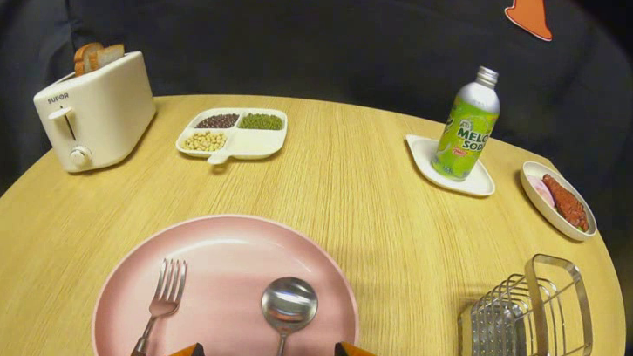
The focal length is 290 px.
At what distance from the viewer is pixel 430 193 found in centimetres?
36.2

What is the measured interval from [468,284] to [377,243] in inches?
4.33

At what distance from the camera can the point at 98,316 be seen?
5.57 inches

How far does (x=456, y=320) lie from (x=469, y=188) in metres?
0.233

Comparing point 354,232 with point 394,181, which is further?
point 394,181

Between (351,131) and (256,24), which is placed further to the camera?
(256,24)

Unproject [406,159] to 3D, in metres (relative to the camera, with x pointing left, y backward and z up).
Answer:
(-0.140, -0.430, 0.038)

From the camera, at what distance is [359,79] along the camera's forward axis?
612mm

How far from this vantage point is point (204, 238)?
0.799 feet

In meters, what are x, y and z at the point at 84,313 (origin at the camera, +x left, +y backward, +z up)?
(0.206, -0.163, -0.129)

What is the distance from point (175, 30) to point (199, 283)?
690mm

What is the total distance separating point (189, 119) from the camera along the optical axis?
485 mm

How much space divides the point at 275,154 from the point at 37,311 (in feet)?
1.231

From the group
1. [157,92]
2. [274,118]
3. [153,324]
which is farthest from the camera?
[157,92]

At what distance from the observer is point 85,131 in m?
0.283

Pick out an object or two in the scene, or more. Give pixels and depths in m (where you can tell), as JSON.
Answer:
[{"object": "green soda bottle", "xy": [468, 127], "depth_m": 0.333}, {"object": "metal spoon", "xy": [289, 305], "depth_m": 0.190}, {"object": "pink plate", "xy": [228, 254], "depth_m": 0.237}, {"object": "cream toaster", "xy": [95, 120], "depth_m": 0.285}, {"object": "wire cutlery holder", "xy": [525, 324]}, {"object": "metal fork", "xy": [159, 311], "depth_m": 0.176}]

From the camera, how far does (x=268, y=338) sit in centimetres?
17.7

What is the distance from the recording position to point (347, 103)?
25.72 inches
